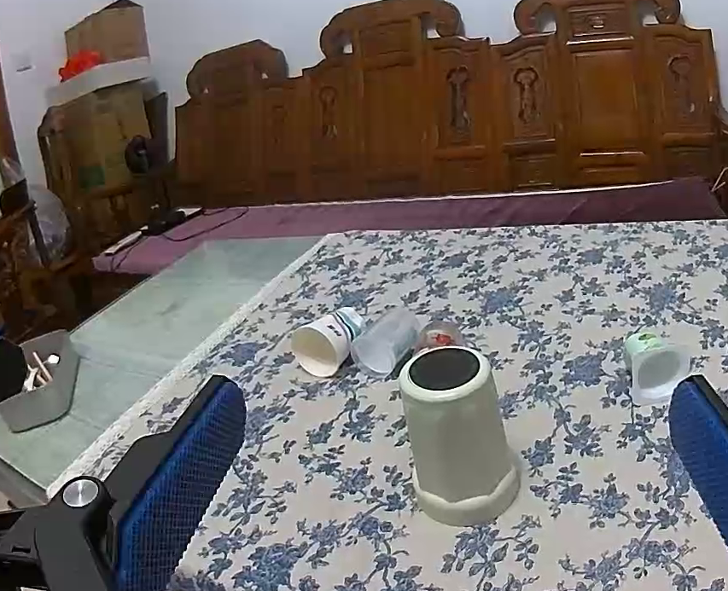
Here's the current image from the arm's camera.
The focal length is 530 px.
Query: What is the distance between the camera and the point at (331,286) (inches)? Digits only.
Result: 36
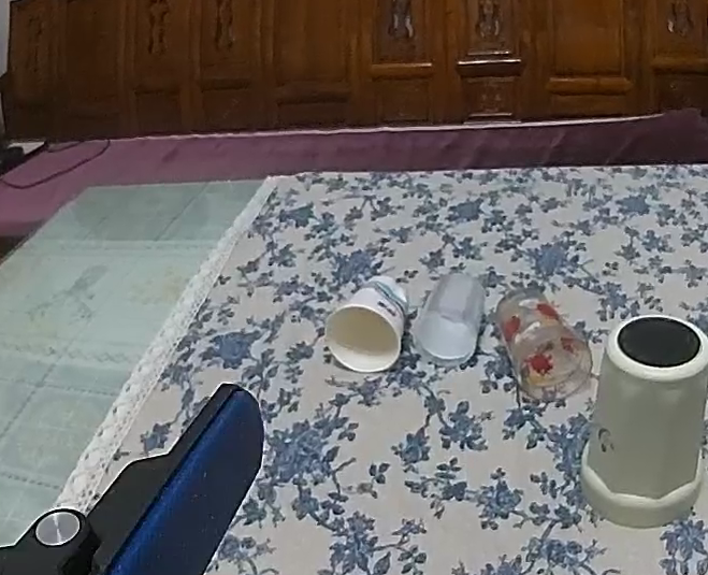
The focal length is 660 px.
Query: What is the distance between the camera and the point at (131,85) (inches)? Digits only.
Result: 71
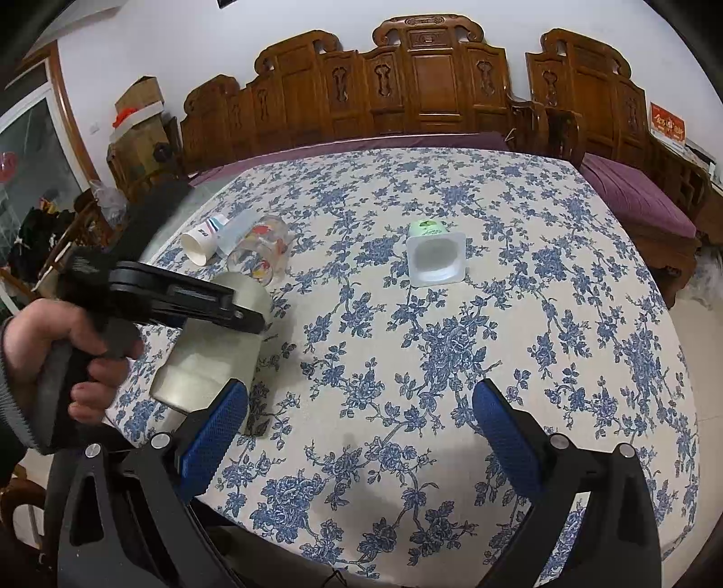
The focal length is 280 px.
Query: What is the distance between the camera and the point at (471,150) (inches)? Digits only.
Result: 23
